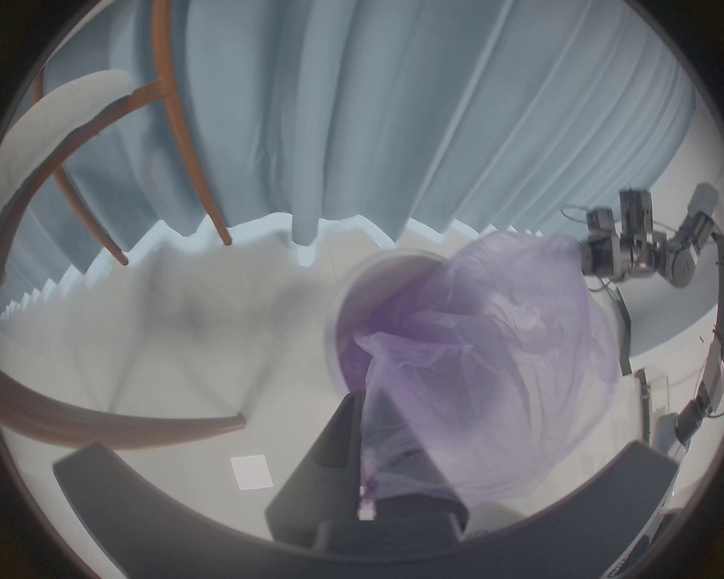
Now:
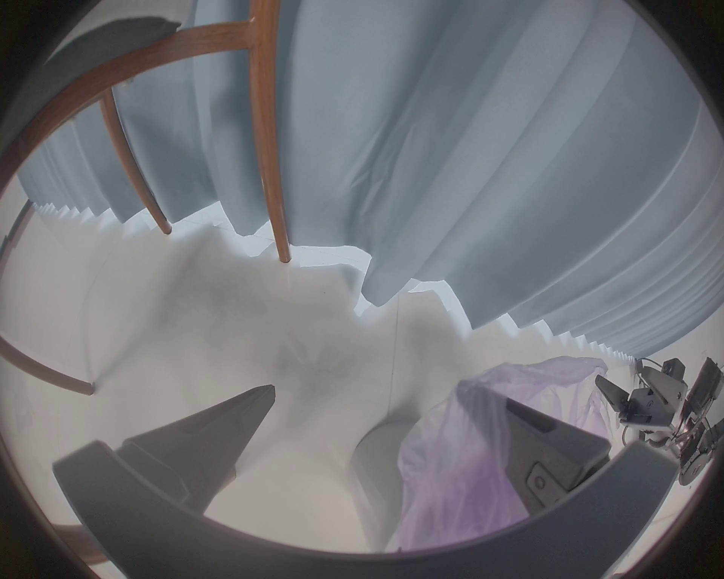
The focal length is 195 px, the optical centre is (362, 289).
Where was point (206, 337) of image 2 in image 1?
[186, 322]
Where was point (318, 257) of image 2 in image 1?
[253, 232]
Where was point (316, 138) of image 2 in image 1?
[219, 139]
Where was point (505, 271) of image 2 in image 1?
[394, 185]
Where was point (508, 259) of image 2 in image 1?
[393, 175]
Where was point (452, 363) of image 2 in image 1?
hidden
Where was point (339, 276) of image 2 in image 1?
[274, 239]
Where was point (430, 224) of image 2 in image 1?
[303, 162]
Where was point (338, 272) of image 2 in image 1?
[272, 237]
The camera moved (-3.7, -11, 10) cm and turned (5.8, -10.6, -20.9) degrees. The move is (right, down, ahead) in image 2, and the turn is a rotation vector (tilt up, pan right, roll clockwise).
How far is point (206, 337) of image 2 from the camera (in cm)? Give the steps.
Match in image 1: (186, 322)
Lens distortion: too large to triangulate
Estimated depth ~ 29.8 cm
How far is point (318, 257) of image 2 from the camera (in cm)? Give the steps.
Match in image 1: (253, 232)
Lens distortion: too large to triangulate
Estimated depth ~ 42.7 cm
